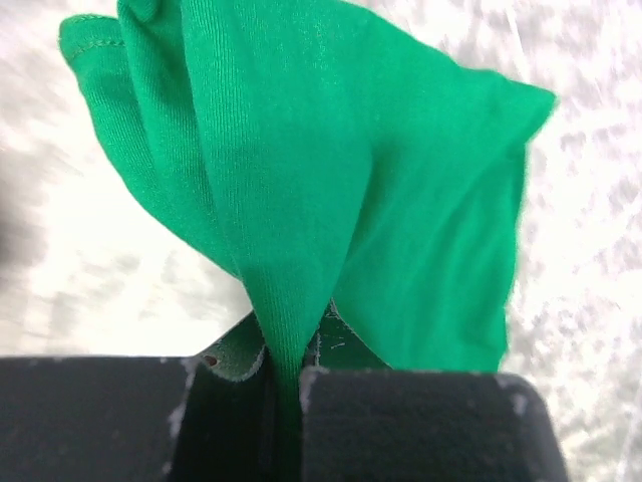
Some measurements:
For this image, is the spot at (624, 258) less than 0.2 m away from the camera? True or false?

False

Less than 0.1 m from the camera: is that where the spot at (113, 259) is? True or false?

False

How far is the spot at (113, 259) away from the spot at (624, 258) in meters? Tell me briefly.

Just about 0.340 m.

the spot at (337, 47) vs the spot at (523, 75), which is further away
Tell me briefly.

The spot at (523, 75) is further.

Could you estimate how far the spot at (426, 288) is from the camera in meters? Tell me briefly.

Somewhere near 0.244 m.

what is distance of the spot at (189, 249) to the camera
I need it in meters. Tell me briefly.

Maybe 0.227 m.

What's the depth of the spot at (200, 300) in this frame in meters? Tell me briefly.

That's 0.231 m.

